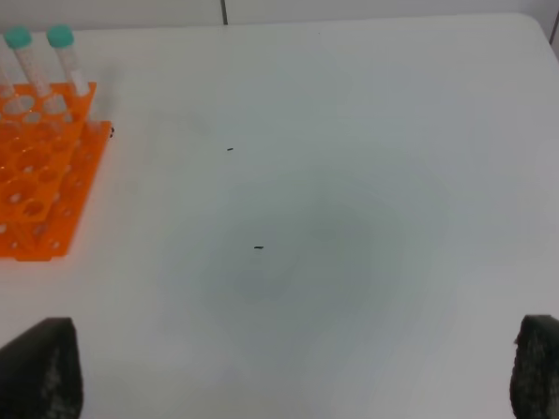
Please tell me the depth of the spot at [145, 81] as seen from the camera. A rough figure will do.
The camera is 63 centimeters from the spot at [145, 81].
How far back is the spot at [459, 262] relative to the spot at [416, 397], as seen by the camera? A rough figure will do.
About 7 centimeters further away.
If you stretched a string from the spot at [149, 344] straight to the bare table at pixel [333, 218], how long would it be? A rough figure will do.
Close to 18 centimeters.
